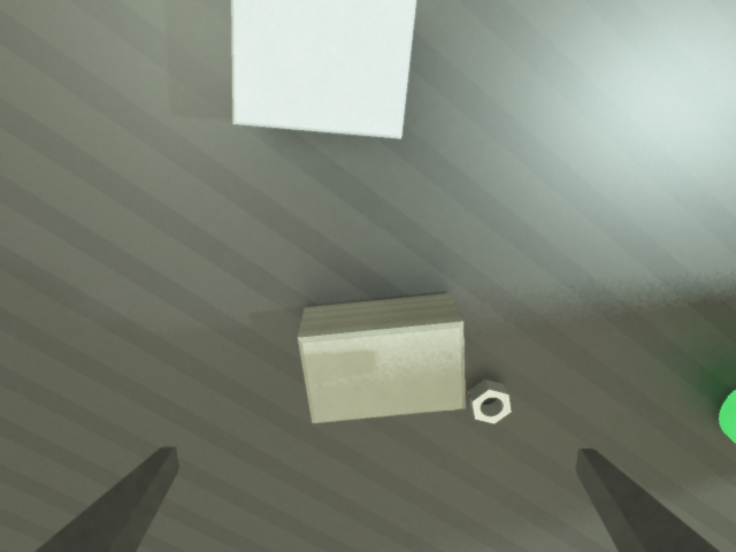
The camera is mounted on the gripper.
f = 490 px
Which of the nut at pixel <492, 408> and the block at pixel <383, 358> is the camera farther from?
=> The nut
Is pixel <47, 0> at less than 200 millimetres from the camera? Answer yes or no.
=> Yes
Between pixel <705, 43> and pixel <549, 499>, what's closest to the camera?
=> Pixel <705, 43>
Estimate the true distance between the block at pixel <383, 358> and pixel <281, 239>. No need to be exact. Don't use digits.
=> Forty-nine millimetres
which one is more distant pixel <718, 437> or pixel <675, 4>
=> Pixel <718, 437>
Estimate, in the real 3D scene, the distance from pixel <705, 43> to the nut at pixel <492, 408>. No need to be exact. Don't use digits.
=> One hundred thirty millimetres
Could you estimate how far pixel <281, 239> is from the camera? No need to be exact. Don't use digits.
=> One hundred fifty-four millimetres
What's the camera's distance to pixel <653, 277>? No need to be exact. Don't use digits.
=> One hundred sixty-two millimetres
